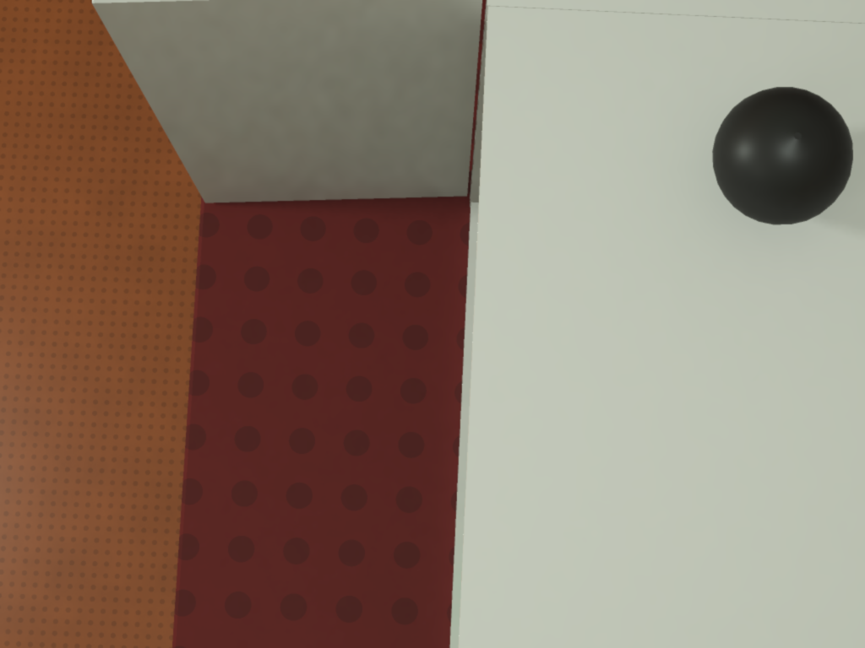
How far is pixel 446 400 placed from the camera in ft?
2.513

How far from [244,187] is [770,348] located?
1.083ft

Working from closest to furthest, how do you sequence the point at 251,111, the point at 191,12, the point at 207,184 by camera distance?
the point at 191,12
the point at 251,111
the point at 207,184

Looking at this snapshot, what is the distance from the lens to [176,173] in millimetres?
1581

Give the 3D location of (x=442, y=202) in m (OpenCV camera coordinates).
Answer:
(0.005, -0.061, 0.784)

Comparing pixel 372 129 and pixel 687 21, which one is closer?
pixel 687 21

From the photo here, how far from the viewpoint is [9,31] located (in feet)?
5.277

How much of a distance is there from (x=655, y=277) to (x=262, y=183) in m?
0.292

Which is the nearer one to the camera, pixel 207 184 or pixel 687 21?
pixel 687 21

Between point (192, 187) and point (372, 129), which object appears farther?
point (192, 187)

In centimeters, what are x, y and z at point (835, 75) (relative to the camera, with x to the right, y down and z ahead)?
(13.2, -8.2, 51.7)

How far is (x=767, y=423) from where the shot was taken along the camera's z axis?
0.497 m

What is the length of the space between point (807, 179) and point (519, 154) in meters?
0.094

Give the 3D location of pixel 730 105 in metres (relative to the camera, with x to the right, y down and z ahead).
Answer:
(0.097, -0.071, 0.515)

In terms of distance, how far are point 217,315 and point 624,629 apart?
0.346 metres

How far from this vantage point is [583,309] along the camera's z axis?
50.3 cm

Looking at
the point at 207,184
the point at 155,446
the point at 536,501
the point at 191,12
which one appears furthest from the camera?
the point at 155,446

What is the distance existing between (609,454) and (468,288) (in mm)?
280

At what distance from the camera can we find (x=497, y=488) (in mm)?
493

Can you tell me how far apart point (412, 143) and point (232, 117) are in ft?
0.278

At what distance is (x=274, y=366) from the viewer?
2.523ft

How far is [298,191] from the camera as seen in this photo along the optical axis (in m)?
0.763

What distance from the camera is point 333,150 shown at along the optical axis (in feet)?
2.289
